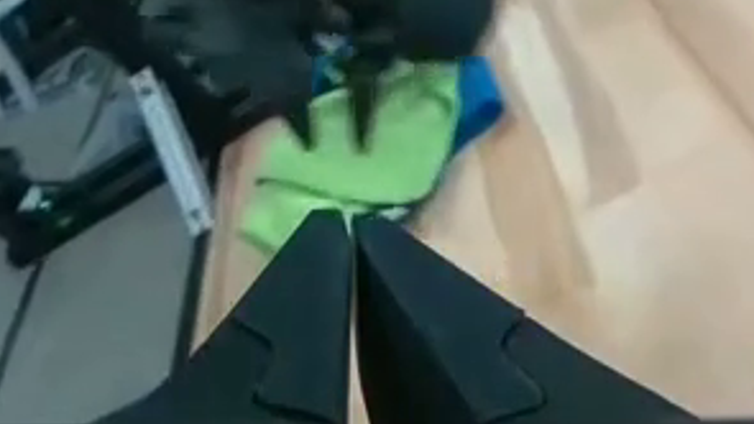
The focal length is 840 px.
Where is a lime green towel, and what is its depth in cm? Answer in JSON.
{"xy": [328, 174], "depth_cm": 56.8}
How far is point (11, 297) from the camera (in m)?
2.914
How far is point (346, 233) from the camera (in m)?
0.097
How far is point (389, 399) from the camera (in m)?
0.086
